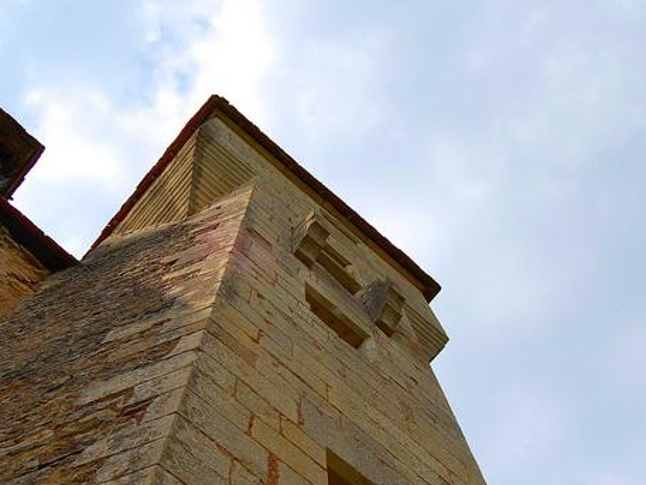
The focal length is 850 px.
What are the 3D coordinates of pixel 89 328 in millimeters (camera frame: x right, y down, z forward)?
(-1257, 465, 4519)

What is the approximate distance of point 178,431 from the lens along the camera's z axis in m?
2.61

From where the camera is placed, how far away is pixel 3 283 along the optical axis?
252 inches

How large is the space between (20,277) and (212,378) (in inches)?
161

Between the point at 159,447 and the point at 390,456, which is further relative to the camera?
the point at 390,456

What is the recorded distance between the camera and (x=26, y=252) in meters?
6.99

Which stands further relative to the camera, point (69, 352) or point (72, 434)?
point (69, 352)

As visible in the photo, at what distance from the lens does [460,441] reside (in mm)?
5548

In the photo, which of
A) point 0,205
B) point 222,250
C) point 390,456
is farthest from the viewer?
point 0,205

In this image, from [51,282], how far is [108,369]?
11.3ft

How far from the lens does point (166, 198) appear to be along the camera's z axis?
837 cm

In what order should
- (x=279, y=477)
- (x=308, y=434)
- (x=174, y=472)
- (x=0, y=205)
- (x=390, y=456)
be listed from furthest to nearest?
(x=0, y=205) → (x=390, y=456) → (x=308, y=434) → (x=279, y=477) → (x=174, y=472)

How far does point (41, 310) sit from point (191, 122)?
4179 mm

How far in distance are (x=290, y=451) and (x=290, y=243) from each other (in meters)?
3.33

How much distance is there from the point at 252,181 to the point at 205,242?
2.57 metres

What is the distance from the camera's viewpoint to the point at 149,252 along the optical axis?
618 centimetres

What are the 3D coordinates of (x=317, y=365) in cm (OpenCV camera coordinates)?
(-3, 62, 425)

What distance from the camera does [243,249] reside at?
514cm

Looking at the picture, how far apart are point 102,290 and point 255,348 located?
212 cm

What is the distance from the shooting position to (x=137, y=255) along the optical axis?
249 inches

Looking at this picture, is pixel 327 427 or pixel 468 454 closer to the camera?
pixel 327 427

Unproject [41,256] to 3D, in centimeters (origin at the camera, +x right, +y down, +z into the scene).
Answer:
(-237, 12, 709)

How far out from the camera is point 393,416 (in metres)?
4.72
